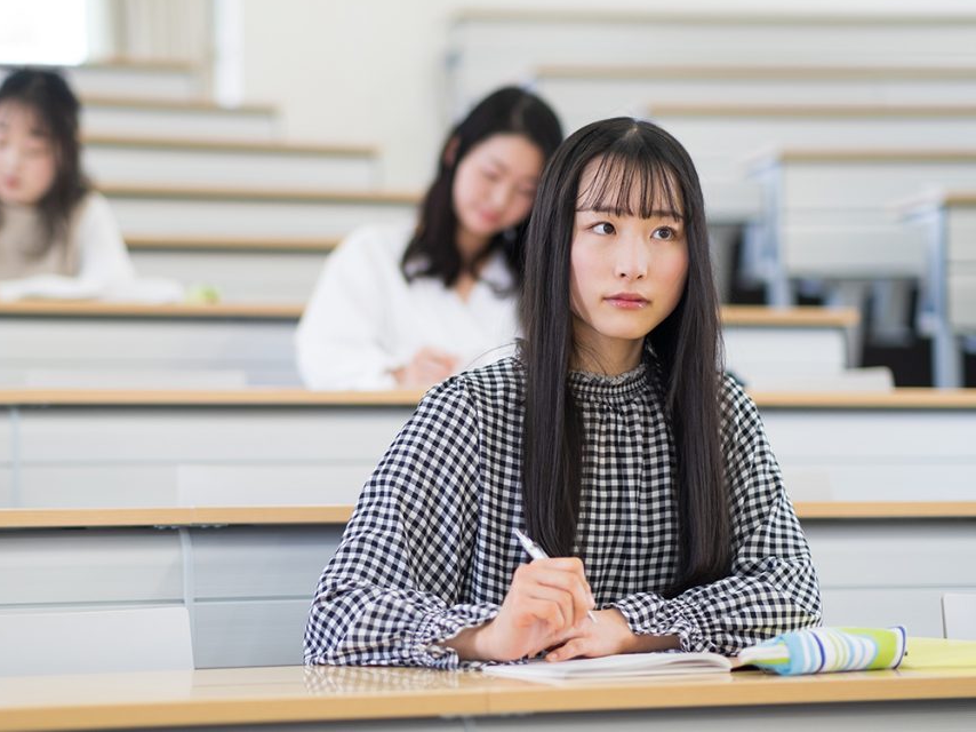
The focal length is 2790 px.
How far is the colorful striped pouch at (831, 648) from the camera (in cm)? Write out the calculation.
Endpoints: (737, 656), (907, 645)
True size ~ 14.8 cm
Apparent size = sqrt((907 - 737)**2 + (656 - 645)**2) = 170 px
Distance from the camera = focal length * true size / apparent size = 2790 * 14.8 / 170 = 242.9 cm
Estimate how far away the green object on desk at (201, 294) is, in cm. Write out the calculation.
Endpoints: (186, 295), (219, 295)
True size ~ 5.6 cm
Apparent size = 219 - 186 = 33 px
Distance from the camera = focal length * true size / apparent size = 2790 * 5.6 / 33 = 473.5 cm
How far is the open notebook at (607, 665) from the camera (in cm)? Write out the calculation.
Endpoints: (484, 675), (731, 660)
True size ~ 21.2 cm
Apparent size = sqrt((731 - 484)**2 + (675 - 660)**2) = 247 px
Distance from the camera = focal length * true size / apparent size = 2790 * 21.2 / 247 = 239.5 cm
